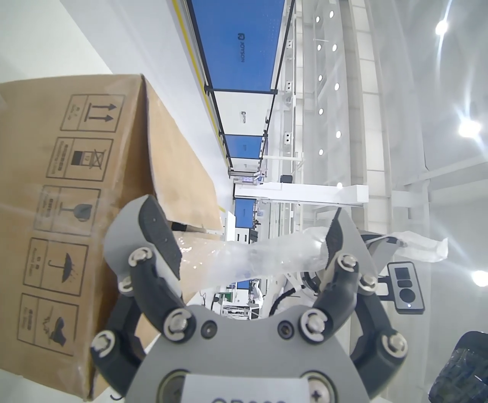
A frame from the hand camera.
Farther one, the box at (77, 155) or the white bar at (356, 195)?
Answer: the white bar
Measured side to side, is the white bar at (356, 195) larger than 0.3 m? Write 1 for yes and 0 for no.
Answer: 1
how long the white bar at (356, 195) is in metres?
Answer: approx. 4.10 m
